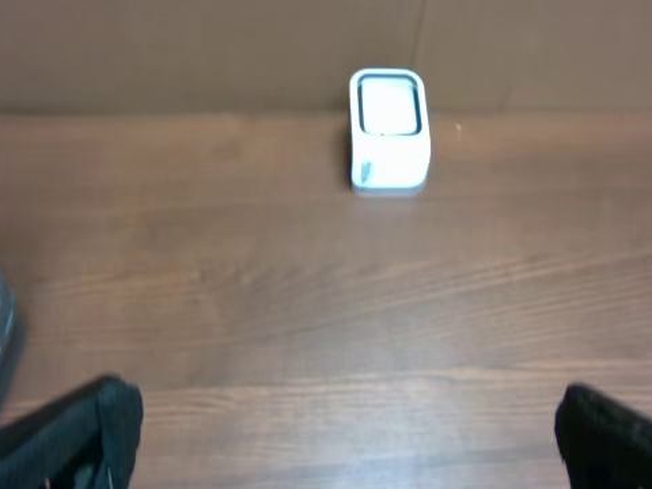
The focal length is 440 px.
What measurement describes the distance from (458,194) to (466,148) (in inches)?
3.33

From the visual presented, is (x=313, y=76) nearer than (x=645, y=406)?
No

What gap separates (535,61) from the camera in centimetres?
57.8

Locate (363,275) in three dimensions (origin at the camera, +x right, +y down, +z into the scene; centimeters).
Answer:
(3.9, 3.2, 45.8)

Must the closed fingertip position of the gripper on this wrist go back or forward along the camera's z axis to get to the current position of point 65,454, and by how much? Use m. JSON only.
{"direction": "back", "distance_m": 0.019}

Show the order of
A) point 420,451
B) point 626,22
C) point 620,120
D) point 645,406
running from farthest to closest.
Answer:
point 620,120, point 626,22, point 645,406, point 420,451

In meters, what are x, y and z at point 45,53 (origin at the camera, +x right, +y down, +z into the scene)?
(-0.344, -0.235, 0.552)

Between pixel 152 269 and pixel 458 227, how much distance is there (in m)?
0.332

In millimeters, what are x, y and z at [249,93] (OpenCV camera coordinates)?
(-104, -207, 606)

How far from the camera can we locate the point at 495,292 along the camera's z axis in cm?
44.9

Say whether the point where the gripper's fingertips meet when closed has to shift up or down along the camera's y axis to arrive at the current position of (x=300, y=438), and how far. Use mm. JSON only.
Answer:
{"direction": "down", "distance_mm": 127}

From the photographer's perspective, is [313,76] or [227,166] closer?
[227,166]

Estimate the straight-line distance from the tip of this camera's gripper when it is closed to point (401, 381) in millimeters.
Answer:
319

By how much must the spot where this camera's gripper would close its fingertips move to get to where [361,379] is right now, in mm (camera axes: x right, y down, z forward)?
(30, 87, 300)

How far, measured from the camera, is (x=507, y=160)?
1.845ft

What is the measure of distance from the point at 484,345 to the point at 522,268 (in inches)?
4.19

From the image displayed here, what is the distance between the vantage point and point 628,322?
0.432m

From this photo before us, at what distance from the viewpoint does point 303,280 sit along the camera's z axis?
0.453 meters

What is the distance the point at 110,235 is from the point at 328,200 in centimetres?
23.9

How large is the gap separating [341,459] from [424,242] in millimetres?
238

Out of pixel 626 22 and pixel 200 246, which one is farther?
pixel 626 22

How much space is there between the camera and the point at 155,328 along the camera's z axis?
0.419 m

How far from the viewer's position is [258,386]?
15.32 inches

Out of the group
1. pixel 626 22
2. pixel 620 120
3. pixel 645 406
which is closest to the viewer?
pixel 645 406

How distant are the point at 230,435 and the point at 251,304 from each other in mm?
121

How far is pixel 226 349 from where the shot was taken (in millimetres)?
408

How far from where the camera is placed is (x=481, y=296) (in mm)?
445
